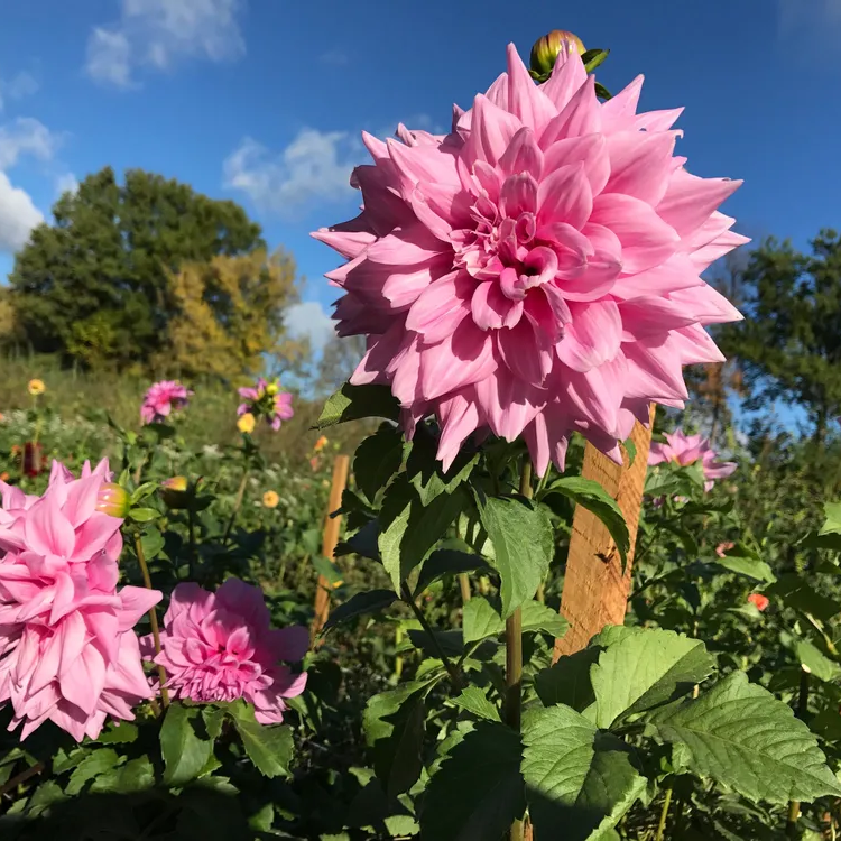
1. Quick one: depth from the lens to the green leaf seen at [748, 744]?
16.4 in
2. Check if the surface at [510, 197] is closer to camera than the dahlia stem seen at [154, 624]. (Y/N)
Y
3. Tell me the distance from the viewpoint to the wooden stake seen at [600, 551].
25.0 in
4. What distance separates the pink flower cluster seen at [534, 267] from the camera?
15.7 in
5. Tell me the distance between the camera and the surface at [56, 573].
22.1 in
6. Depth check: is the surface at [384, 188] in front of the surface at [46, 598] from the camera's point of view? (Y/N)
Y
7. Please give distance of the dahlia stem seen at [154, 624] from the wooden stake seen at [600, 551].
13.1 in
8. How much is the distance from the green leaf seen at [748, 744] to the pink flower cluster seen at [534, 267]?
9.8 in
